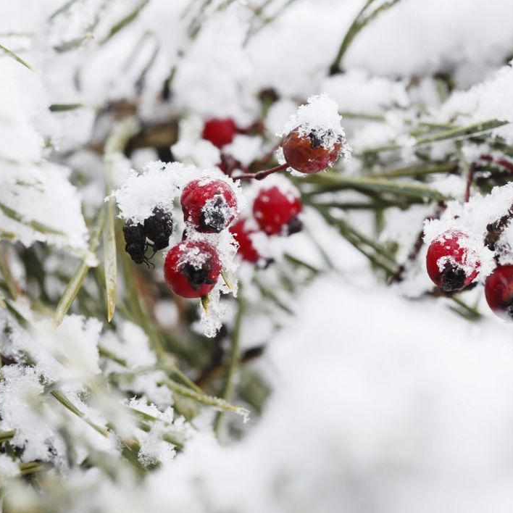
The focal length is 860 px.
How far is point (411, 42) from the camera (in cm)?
20.0
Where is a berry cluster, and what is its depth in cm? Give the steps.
Position in the image: (224, 209)
Edge pixels: (141, 263), (340, 127)
Apparent size = sqrt((340 - 141)^2 + (263 - 127)^2) = 241 px
Physical size: about 3.9 cm
Depth = focal length * physical size / apparent size = 860 * 3.9 / 241 = 13.9 cm
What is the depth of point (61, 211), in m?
0.129
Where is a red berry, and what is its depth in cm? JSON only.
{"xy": [451, 261], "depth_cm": 13.5}
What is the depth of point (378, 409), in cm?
9.9
